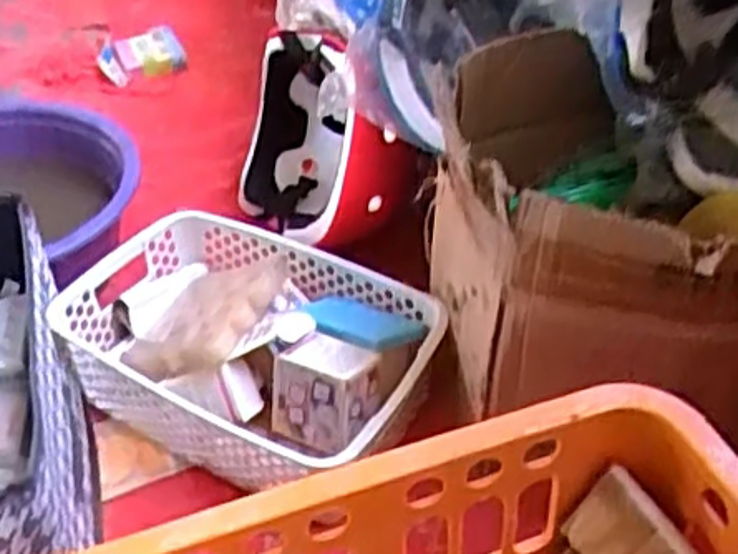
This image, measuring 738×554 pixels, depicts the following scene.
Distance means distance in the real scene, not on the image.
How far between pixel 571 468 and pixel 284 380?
31.9 cm

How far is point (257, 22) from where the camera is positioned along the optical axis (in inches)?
51.18

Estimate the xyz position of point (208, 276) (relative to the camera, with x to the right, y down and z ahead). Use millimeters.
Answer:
(-142, -1, 850)

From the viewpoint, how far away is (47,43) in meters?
1.43

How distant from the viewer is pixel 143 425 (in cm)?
77.9

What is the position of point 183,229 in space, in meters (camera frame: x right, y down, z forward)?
(-0.167, -0.042, 0.867)

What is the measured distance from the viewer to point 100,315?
828 mm

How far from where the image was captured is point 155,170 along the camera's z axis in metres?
1.13

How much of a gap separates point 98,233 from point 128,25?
71.2 cm

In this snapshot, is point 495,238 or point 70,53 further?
point 70,53

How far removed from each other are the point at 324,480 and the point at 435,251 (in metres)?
0.41

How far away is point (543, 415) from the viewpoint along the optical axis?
16.45 inches

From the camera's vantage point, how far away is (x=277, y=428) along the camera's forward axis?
2.399 feet

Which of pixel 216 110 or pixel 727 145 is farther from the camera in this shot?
pixel 216 110

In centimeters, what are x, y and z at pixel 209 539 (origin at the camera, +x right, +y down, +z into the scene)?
(-6.3, 10.4, 38.1)

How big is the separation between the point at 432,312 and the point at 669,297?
0.23 meters

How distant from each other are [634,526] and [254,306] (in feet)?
1.36

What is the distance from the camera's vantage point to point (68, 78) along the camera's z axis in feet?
4.14

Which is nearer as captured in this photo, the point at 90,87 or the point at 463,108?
the point at 463,108

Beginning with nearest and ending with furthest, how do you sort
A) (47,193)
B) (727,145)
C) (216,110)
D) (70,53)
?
(727,145)
(47,193)
(216,110)
(70,53)

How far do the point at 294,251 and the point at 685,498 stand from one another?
47.9 cm

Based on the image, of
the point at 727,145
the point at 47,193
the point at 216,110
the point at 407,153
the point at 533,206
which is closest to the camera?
the point at 533,206

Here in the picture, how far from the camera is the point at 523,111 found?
2.426ft
